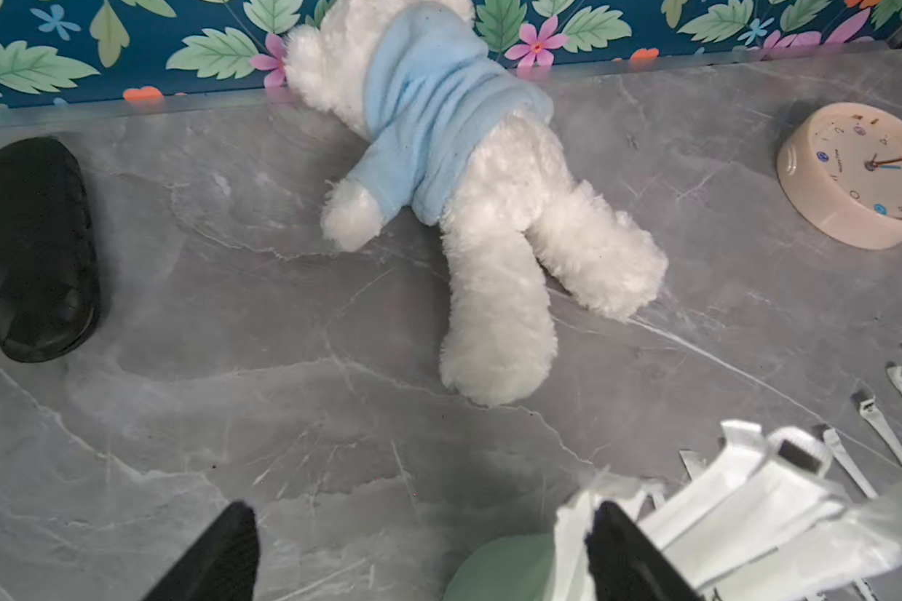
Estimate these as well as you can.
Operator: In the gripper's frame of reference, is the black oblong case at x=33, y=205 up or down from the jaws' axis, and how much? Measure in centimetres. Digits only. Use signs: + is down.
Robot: 3.7
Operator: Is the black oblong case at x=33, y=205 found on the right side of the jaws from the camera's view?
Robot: Nope.
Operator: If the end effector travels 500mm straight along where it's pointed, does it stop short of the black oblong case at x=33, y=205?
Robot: Nope.
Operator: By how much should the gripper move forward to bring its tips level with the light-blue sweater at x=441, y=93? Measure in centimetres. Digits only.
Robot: 26.1
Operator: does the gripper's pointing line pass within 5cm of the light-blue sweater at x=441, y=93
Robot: Yep.
